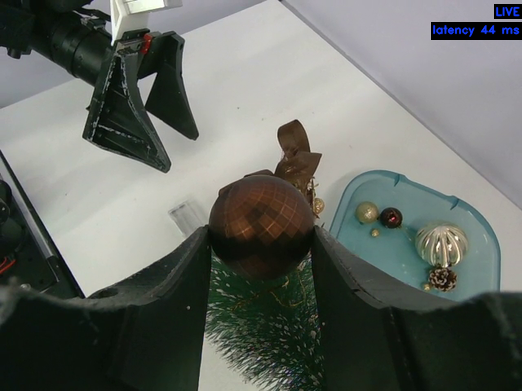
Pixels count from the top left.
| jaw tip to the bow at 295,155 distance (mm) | 126 |
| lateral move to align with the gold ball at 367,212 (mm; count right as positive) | +174 |
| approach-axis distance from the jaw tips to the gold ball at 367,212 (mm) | 237 |
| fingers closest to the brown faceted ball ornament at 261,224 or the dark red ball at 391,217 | brown faceted ball ornament |
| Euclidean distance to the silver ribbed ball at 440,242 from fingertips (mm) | 438 |
